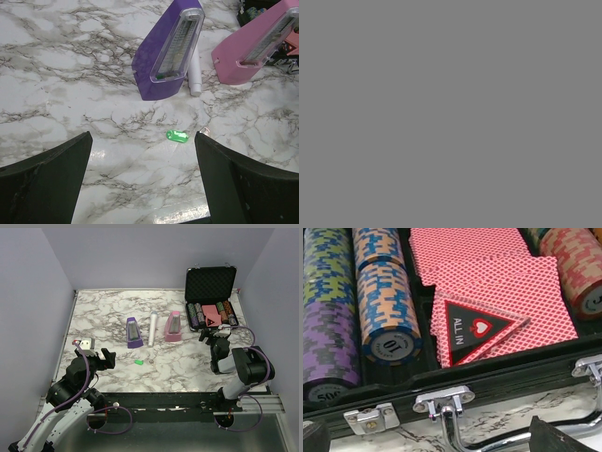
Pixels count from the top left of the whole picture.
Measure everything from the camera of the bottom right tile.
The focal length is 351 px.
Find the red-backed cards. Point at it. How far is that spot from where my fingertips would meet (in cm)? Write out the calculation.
Where the fingertips would meet: at (428, 430), depth ≈ 14.9 cm
Red-backed cards: at (466, 240), depth ≈ 29.4 cm
Ahead = object depth - fingertip depth = 29.4 - 14.9 = 14.5 cm
Right of the fingertips ≈ 2.7 cm
Down from the fingertips ≈ -14.1 cm
Straight-line distance = √(ahead² + right² + down²) = √(14.5² + 2.7² + (-14.1)²) = 20.4 cm
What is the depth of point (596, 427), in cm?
21.0
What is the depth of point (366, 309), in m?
0.23
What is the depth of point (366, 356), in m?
0.24
